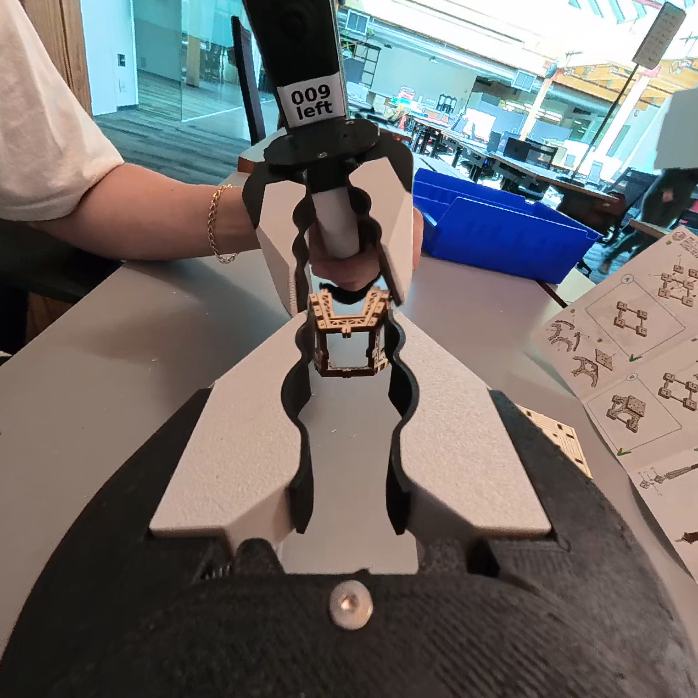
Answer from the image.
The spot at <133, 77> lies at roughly 170 inches from the camera.
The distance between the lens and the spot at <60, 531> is 7 inches.
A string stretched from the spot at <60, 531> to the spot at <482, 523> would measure 7 inches.
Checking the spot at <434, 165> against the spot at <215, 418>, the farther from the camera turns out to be the spot at <434, 165>.
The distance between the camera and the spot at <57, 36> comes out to 26 inches.
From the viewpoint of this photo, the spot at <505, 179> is 147 inches away.
